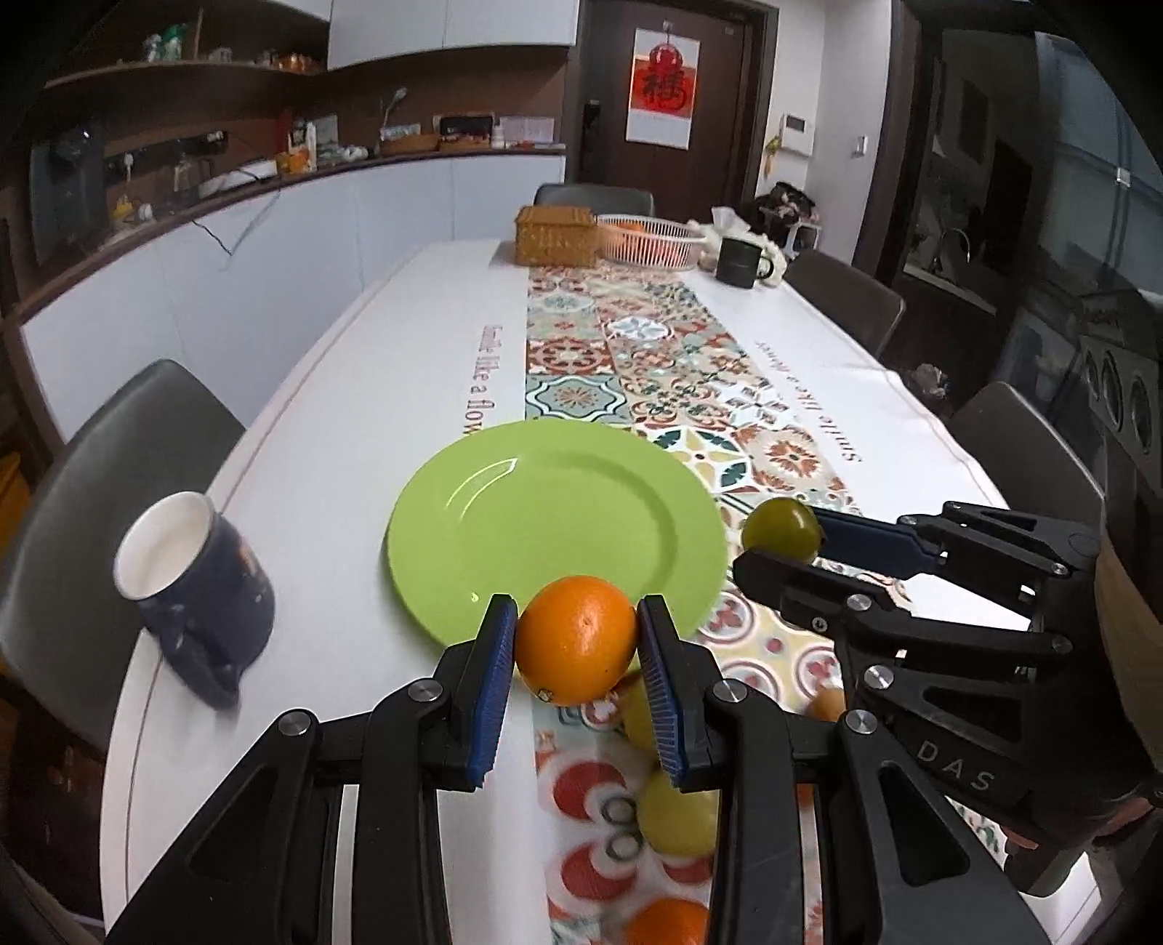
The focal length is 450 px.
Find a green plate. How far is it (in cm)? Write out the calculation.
Position in the image: (518, 507)
Opposite edges: (386, 536), (721, 522)
Apparent span = √((721 − 386)² + (536 − 522)²) = 335 px
Actual span ≈ 22.3 cm
Distance = focal length × actual span / apparent span = 450 × 22.3 / 335 = 30.0 cm
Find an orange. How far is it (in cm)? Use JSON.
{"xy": [575, 641], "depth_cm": 10.7}
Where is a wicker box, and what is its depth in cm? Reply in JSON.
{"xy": [551, 234], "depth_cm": 74.2}
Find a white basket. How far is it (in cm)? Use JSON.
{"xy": [664, 244], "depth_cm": 80.2}
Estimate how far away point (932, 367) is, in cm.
174.6
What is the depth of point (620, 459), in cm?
34.6
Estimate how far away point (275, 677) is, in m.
0.21
